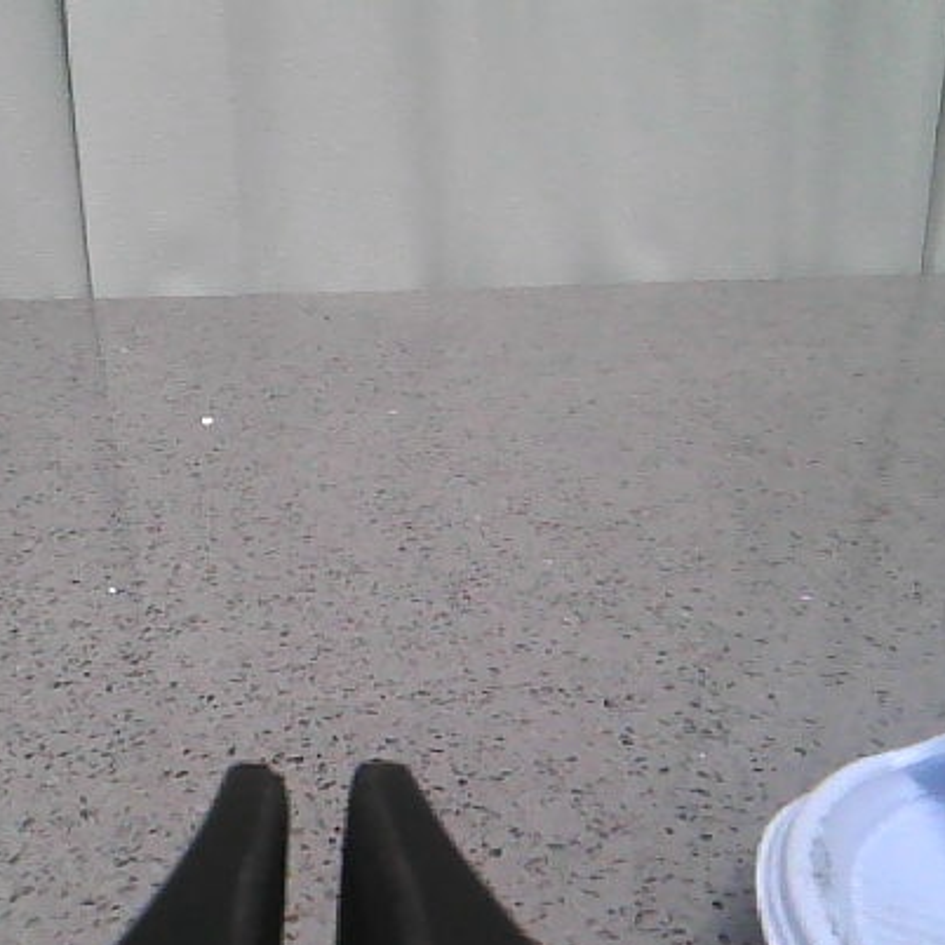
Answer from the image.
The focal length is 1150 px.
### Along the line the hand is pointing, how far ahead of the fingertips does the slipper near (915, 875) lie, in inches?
~2.4 in

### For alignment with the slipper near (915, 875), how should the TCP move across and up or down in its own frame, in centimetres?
right: 9.9 cm, down: 5.0 cm

